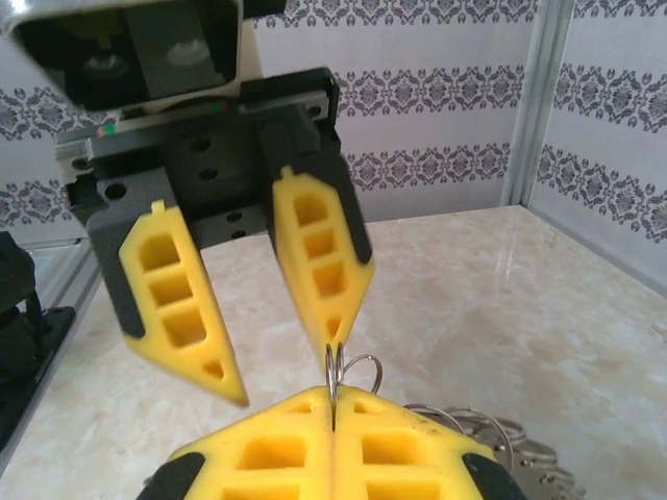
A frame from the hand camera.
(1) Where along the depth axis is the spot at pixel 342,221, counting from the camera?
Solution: 5.2 in
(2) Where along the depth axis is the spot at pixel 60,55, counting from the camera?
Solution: 3.4 in
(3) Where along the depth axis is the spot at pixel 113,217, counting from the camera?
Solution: 4.7 in
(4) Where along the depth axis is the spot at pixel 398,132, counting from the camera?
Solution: 28.0 in
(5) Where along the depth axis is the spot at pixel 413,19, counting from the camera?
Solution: 24.8 in
